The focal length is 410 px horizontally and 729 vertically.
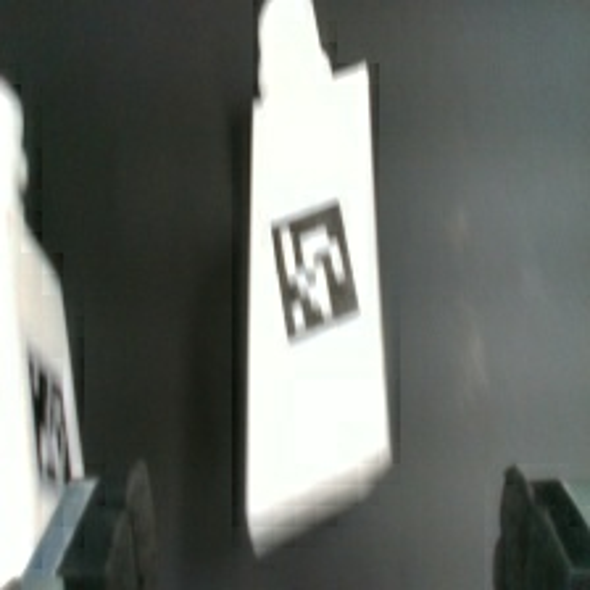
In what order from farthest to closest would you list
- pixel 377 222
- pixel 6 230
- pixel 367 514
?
pixel 377 222, pixel 367 514, pixel 6 230

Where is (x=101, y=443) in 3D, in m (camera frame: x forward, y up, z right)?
(0.132, -0.027, -0.063)

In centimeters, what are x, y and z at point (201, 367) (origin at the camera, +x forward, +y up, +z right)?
(14.0, -1.5, -3.3)

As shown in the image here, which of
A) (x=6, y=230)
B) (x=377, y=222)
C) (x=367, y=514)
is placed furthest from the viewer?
(x=377, y=222)

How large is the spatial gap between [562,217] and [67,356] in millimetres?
180

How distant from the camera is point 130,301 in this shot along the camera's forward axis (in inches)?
5.61

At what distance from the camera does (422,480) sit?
0.137m

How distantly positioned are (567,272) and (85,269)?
0.570 feet

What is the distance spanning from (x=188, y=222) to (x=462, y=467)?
105 millimetres

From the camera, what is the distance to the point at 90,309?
5.55 inches

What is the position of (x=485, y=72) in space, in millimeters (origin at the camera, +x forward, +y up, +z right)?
(171, 50, 76)

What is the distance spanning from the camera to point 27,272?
0.395ft

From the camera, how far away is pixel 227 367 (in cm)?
14.0

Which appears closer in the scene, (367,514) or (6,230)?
(6,230)

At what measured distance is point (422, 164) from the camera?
16.1 cm

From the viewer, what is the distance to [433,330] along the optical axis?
14.7 centimetres

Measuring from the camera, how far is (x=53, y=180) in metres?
0.149

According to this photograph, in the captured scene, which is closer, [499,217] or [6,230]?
[6,230]

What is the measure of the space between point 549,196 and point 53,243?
18.3cm

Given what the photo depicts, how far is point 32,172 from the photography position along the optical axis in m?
0.149

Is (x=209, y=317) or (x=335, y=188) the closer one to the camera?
(x=335, y=188)

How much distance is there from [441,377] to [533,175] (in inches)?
2.48

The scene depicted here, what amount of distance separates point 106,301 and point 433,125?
127mm
